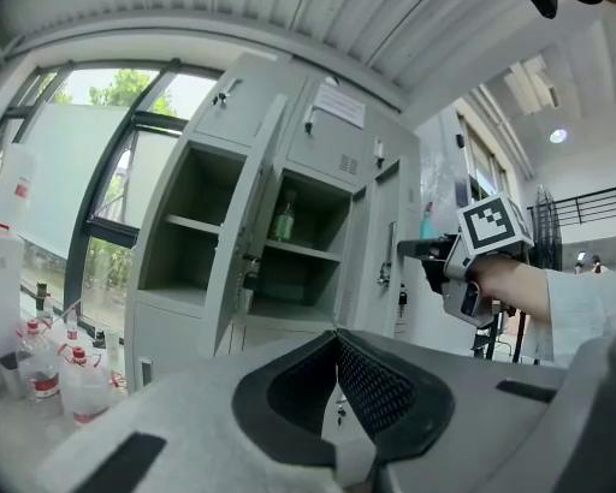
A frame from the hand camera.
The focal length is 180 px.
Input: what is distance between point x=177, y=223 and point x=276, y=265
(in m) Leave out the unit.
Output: 0.476
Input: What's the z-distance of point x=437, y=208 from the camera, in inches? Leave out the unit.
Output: 31.9
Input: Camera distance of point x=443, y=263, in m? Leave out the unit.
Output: 0.214
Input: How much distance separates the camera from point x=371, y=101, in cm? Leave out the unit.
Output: 123.5
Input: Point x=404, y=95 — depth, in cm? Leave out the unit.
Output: 124.0
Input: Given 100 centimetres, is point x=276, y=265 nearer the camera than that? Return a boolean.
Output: true
